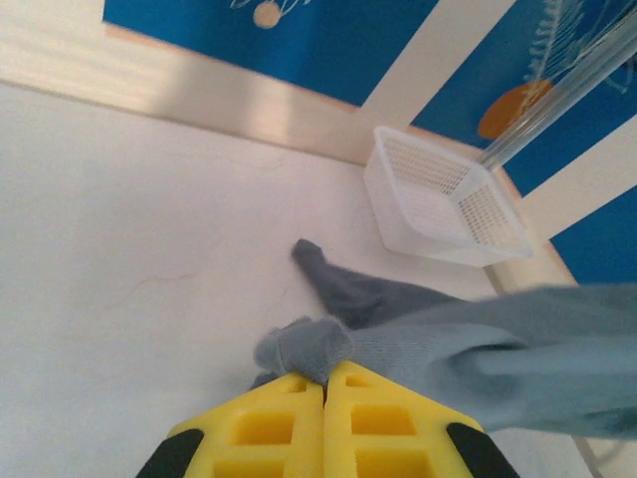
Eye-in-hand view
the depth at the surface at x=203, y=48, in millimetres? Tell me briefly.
Seen from the camera, the surface at x=203, y=48 lies at a depth of 543 mm.
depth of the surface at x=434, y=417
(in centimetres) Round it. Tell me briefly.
Along the camera's viewing axis, the surface at x=434, y=417 is 7 cm out.
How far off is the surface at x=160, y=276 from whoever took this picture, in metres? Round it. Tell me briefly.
From where the picture was taken, the surface at x=160, y=276 is about 0.47 m away.
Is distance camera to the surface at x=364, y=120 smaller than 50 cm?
No
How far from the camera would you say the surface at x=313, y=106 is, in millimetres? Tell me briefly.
The distance from the camera to the surface at x=313, y=106 is 675 mm.
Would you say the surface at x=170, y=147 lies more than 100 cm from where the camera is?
No
